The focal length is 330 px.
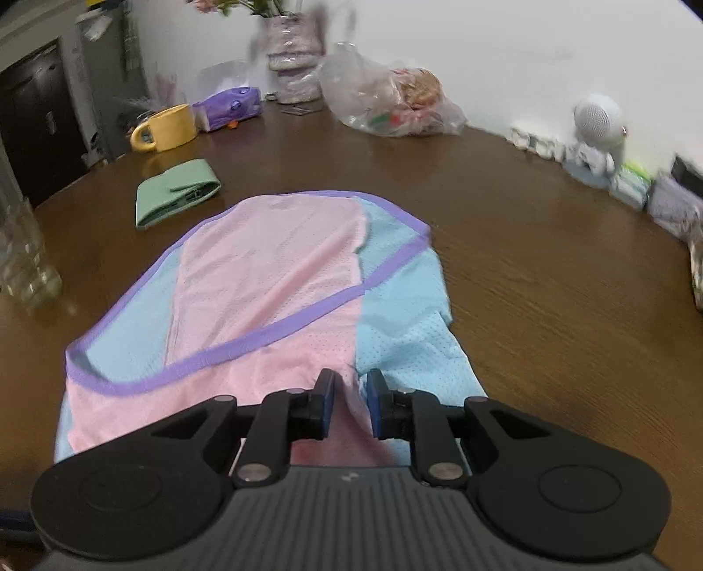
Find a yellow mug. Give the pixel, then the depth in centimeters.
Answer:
(169, 128), 60.3 centimeters

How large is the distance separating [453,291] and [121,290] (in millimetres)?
316

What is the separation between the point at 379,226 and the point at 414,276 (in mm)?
72

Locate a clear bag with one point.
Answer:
[387, 106]

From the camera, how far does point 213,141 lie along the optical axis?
636 millimetres

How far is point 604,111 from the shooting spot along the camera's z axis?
309 millimetres

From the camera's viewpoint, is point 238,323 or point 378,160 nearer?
point 238,323

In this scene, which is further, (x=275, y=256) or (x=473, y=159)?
(x=473, y=159)

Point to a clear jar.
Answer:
[24,259]

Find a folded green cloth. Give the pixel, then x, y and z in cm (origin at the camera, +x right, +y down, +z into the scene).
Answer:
[176,193], at (-23.3, -13.9, 37.5)

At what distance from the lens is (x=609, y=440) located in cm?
13.5

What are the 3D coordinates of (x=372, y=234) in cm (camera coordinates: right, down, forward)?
(1.6, -5.4, 27.4)

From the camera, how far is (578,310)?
208mm

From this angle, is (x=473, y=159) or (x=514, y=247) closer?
(x=514, y=247)

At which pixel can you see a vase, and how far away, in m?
(292,57), 0.625 m

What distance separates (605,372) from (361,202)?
0.874ft

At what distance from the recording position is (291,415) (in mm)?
88

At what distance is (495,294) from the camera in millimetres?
229

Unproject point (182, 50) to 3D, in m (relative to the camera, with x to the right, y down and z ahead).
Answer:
(-0.681, -0.993, 0.896)

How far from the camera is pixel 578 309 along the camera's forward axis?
20.8cm

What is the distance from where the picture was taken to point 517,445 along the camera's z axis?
6.0 cm

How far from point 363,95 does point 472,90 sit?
186mm
